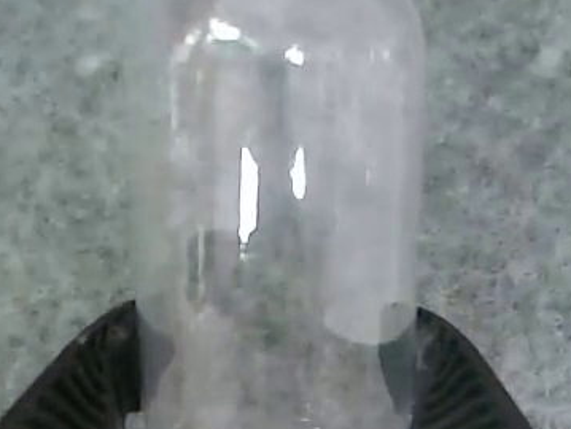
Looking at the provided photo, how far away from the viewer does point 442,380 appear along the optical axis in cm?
11.1

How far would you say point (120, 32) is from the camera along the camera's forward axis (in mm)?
127

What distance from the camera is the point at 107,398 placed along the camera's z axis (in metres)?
0.106

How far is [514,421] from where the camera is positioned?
0.101 metres

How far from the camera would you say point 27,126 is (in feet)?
0.420

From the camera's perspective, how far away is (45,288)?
13.4 centimetres
